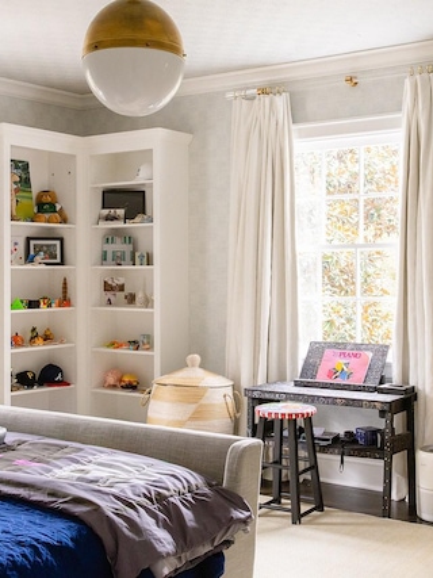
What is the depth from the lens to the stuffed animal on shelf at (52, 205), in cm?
574.6
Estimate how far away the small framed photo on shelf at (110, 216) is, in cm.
575.0
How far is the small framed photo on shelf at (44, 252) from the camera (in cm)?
576.6
